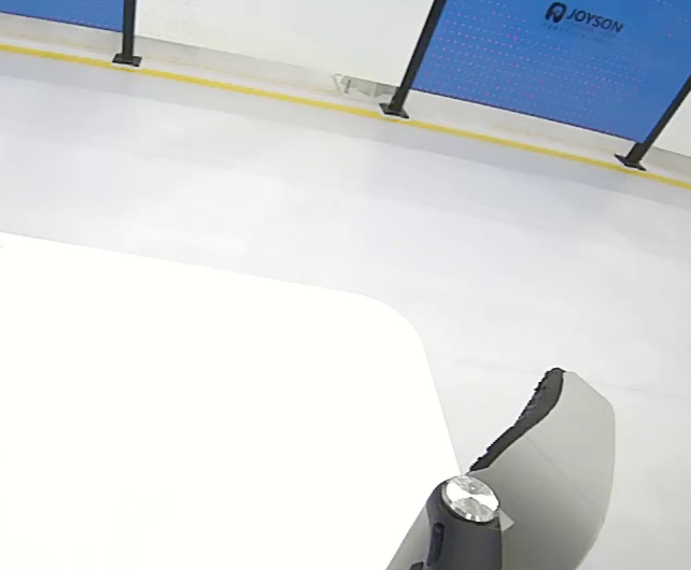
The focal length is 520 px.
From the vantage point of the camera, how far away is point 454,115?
2.830 meters

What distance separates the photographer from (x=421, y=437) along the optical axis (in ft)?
1.201

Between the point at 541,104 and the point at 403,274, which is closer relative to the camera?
the point at 403,274

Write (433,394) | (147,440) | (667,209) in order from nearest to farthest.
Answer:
(147,440) → (433,394) → (667,209)

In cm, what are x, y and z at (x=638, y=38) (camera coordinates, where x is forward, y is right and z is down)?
(278.6, 131.0, -111.1)

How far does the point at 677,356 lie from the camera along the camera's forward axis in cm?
188.5

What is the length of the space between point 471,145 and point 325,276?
4.781 ft

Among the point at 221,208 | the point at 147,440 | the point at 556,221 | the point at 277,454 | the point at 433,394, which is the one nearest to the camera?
the point at 147,440

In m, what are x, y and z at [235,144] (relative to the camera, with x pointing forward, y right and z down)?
(2.045, -0.456, -0.533)

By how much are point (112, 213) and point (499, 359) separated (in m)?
1.210

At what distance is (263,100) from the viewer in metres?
2.453

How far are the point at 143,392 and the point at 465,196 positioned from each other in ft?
6.838

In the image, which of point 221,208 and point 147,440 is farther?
point 221,208

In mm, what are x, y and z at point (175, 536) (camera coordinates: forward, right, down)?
(252, -92, 138)

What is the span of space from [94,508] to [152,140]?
73.39 inches

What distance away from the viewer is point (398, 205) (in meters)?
2.041

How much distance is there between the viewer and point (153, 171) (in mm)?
1732

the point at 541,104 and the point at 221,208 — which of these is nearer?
the point at 221,208

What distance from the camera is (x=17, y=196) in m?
1.405

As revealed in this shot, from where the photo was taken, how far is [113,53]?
235.4 cm

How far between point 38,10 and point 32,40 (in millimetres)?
136

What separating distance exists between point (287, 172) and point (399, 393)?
66.70 inches

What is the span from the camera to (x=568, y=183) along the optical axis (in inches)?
106.93
